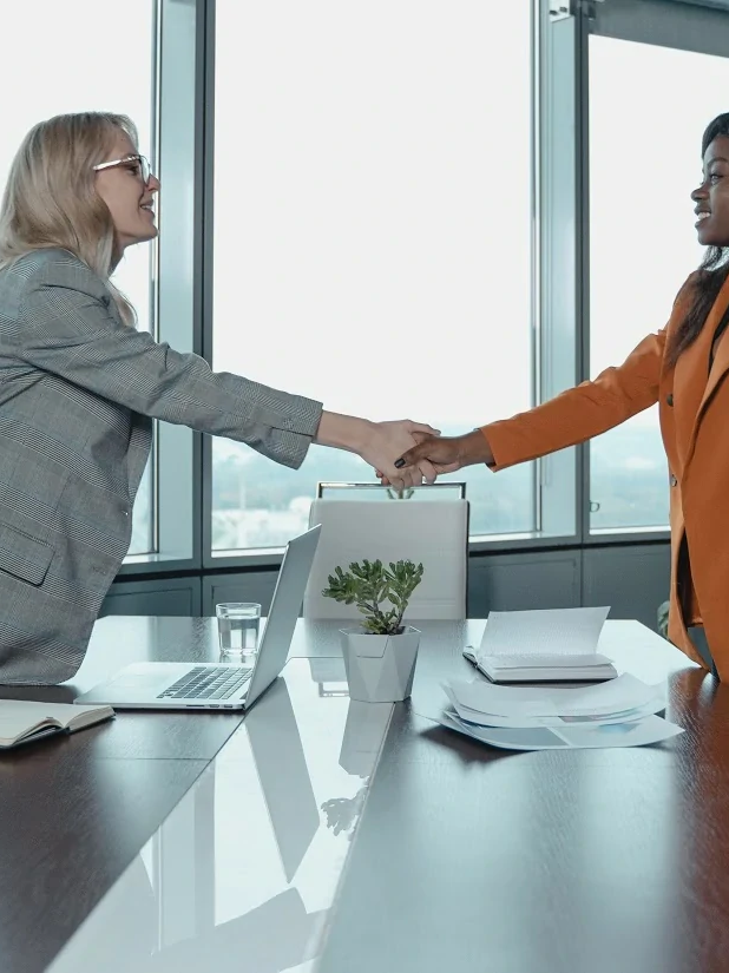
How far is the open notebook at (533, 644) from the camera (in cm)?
202.1
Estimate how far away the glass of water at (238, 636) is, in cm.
215.4
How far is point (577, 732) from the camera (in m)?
1.59
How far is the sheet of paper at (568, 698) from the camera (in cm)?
174.0
